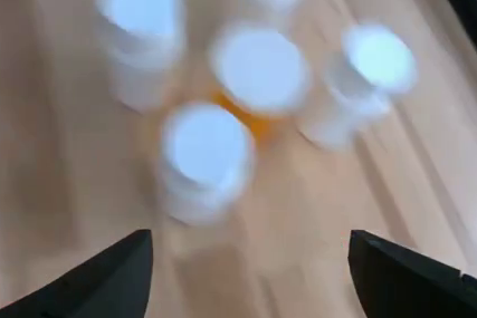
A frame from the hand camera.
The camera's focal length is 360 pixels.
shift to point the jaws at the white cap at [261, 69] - 0.8 centimeters right, 4.5 centimeters up
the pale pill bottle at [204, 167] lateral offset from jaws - 1.7 centimeters left
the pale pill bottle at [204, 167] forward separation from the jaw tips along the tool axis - 4.2 centimeters
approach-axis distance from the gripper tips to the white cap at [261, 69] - 8.1 centimeters
